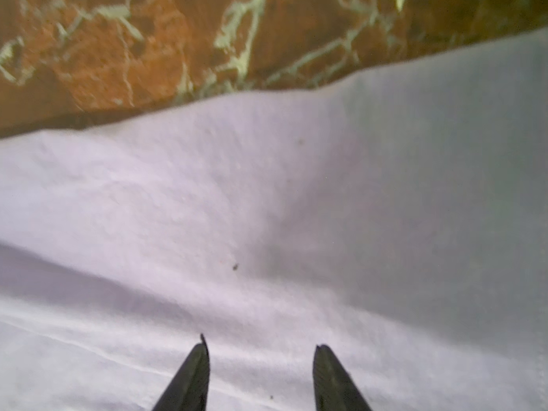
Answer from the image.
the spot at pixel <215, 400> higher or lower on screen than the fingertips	lower
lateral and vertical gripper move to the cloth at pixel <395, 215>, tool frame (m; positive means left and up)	(-0.056, 0.036)
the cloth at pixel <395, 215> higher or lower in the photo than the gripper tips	higher
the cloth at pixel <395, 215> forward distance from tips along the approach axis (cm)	3.0
